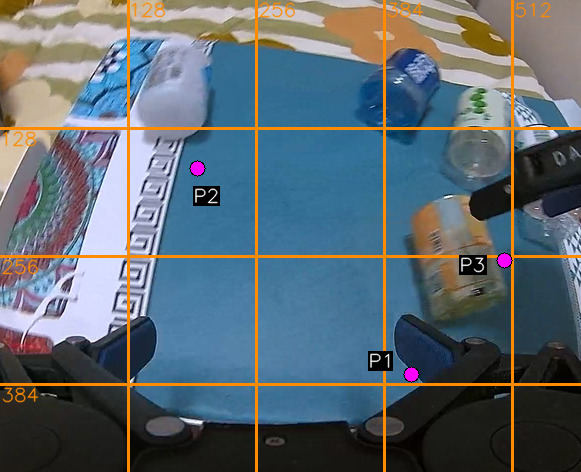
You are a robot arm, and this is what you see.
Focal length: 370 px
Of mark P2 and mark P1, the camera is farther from mark P2.
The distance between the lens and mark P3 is 30.0 cm.
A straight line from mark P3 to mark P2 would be 28.4 cm long.
